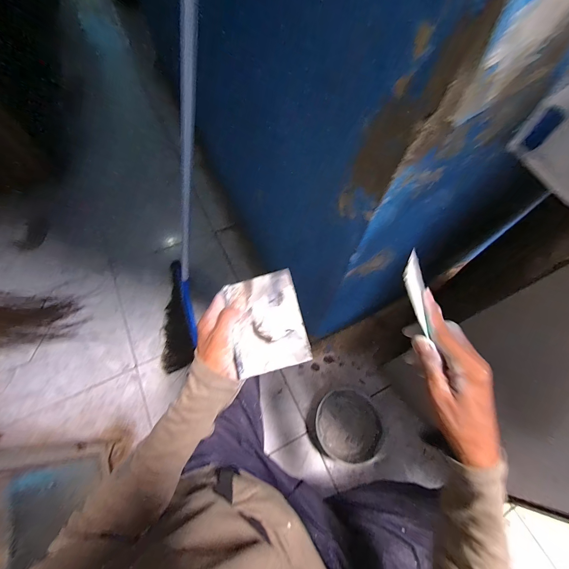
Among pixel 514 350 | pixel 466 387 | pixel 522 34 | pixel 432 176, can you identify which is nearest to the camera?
pixel 522 34

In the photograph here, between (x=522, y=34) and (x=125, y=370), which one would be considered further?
(x=125, y=370)

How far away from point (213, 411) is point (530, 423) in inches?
28.77

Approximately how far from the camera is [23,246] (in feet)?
3.382

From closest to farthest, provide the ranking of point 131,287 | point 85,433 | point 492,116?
1. point 492,116
2. point 85,433
3. point 131,287

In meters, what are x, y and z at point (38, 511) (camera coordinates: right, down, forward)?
(-0.416, 0.384, 0.457)

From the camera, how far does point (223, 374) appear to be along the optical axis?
315mm

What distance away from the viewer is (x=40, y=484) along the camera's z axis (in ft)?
1.555

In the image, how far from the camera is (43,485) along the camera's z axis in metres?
0.479

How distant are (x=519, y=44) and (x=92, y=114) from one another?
131.5cm

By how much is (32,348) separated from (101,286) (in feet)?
0.887

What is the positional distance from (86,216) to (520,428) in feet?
5.098

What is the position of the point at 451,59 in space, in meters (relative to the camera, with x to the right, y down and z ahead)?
(0.107, -0.144, 0.172)

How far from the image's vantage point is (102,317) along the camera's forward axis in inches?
36.52

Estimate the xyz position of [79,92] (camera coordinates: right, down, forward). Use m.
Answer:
(-0.739, -0.690, 0.973)

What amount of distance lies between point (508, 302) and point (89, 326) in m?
1.274

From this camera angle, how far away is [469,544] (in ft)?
0.862

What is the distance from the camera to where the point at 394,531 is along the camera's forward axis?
486 millimetres

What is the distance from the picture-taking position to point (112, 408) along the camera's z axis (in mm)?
800

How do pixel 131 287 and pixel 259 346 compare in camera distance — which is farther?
pixel 131 287

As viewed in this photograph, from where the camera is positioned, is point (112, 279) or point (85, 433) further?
point (112, 279)

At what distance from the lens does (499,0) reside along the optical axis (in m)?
0.144

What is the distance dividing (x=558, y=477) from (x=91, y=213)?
159.0cm
